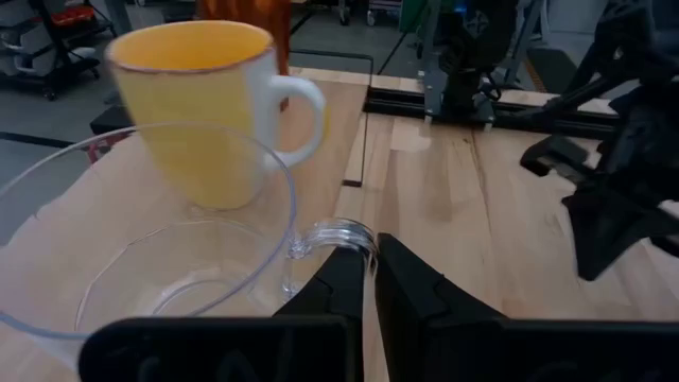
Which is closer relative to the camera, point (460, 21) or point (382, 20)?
point (460, 21)

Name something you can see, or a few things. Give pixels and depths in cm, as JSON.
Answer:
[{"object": "mug", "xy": [207, 106], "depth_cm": 17.3}]

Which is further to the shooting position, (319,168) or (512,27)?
(512,27)

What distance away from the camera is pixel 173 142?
0.188m

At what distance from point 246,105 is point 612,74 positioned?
0.378 meters

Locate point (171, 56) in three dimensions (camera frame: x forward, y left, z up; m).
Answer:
(0.213, 0.107, 0.086)

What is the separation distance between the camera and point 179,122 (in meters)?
0.178

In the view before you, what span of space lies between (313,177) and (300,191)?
1.8 centimetres

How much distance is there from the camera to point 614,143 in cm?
31.3

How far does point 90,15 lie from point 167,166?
3.737m

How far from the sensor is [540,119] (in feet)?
2.025

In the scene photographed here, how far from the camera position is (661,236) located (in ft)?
1.062

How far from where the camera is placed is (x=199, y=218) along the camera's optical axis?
0.775ft

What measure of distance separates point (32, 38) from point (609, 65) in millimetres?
3437

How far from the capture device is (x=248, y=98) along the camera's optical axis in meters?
0.181

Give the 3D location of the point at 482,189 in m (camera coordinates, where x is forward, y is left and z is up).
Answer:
(0.495, -0.203, 0.007)

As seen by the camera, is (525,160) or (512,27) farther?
(512,27)

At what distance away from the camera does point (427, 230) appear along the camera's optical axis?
429 mm
